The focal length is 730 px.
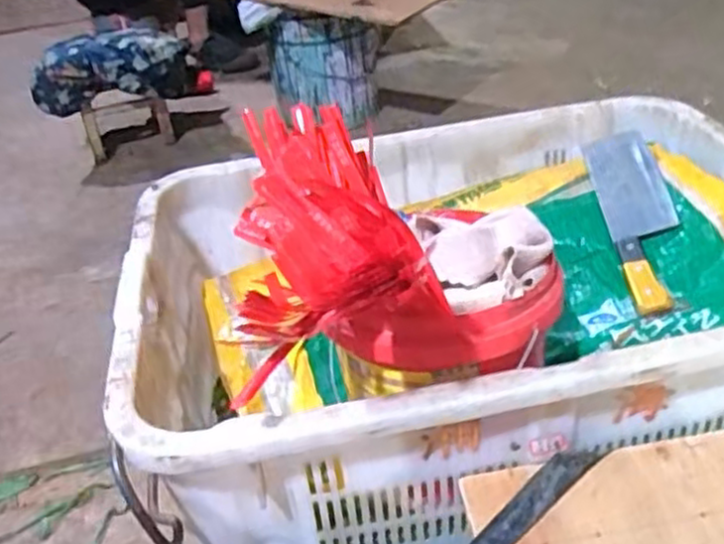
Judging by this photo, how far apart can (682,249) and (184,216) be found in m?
0.541

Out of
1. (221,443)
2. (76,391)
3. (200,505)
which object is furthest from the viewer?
(76,391)

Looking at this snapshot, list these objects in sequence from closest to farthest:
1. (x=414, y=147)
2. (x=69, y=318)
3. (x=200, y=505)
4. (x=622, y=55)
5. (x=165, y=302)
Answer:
1. (x=200, y=505)
2. (x=165, y=302)
3. (x=414, y=147)
4. (x=69, y=318)
5. (x=622, y=55)

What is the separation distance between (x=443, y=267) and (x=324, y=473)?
190 mm

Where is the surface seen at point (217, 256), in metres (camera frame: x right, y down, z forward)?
(-0.177, -0.019, 0.901)

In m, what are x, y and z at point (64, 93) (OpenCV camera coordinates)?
(-0.636, -0.381, 1.571)

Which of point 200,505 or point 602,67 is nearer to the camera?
point 200,505

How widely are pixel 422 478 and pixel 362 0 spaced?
117.6 centimetres

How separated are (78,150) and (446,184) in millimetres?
1116

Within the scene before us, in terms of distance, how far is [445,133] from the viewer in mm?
892

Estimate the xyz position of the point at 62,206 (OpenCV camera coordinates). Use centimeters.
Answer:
(-61.5, -13.4, 150.7)

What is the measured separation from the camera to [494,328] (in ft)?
1.774

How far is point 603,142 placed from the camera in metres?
0.833

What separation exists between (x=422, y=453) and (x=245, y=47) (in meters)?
1.846

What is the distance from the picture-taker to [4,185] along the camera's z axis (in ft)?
5.526

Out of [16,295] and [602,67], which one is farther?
[602,67]

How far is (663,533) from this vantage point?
52.7cm

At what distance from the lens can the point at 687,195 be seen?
2.432 ft

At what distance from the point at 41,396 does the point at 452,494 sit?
28.82 inches

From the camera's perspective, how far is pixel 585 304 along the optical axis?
0.738 m

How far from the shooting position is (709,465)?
569 mm

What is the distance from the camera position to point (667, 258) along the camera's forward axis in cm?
71.8
